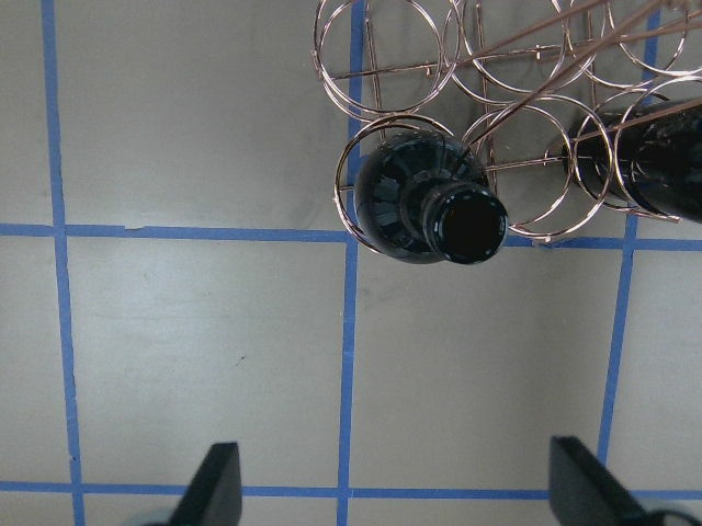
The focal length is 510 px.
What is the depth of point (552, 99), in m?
0.407
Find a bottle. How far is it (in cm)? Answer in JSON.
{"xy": [425, 205], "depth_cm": 20.1}
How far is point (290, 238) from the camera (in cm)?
42.8
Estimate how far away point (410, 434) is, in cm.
46.0
